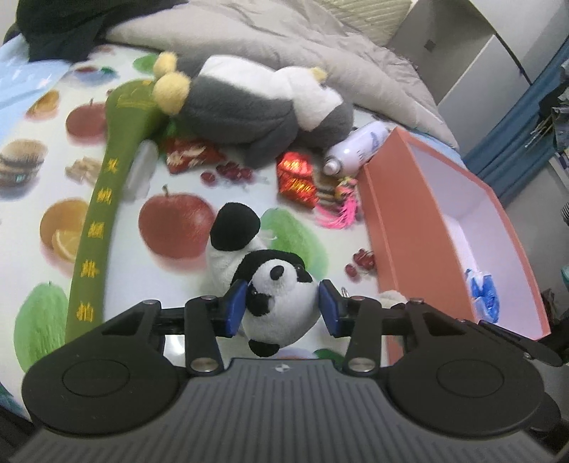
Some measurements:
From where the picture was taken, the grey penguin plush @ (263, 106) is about 30 centimeters away.
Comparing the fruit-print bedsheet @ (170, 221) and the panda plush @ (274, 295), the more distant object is the fruit-print bedsheet.
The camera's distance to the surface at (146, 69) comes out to 40 centimeters.
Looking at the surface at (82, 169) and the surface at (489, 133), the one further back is the surface at (489, 133).
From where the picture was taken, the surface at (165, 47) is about 44 centimeters away.
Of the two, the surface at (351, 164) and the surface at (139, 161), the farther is the surface at (351, 164).
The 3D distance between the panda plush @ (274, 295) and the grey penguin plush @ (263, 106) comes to 25 centimeters.
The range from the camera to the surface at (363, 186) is 42 centimeters.
